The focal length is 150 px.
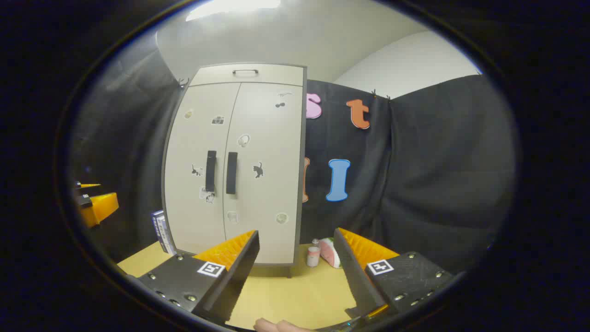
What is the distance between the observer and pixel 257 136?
0.47 m

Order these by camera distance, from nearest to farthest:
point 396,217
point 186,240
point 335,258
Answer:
point 186,240 < point 335,258 < point 396,217

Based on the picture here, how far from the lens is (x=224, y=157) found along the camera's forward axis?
445mm

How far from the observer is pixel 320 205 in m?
0.91

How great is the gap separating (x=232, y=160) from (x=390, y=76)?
1589 millimetres

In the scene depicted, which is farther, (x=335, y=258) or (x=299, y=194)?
(x=335, y=258)

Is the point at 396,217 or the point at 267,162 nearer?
the point at 267,162

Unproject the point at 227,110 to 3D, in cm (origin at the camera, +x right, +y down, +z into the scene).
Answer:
(-24.3, -24.0, 44.9)

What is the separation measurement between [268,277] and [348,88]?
1.46 metres

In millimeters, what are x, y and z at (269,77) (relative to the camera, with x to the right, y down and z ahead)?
(-110, -432, 492)

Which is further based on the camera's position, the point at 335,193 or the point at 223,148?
the point at 335,193

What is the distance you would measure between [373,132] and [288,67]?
2.478 feet

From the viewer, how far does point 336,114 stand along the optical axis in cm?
91.4

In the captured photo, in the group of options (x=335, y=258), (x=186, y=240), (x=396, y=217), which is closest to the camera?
(x=186, y=240)

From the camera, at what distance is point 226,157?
17.49 inches

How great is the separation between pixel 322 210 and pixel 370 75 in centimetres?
169.1

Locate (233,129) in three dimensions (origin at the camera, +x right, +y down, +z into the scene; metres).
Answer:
(-0.213, -0.155, 0.452)

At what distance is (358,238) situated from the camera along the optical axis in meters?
0.12

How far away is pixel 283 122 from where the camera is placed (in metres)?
0.48

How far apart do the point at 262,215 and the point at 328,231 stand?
2.130 feet

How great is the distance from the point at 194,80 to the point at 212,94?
6.13 inches

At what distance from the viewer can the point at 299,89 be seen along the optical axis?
1.668 ft

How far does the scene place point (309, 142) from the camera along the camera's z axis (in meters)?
0.89
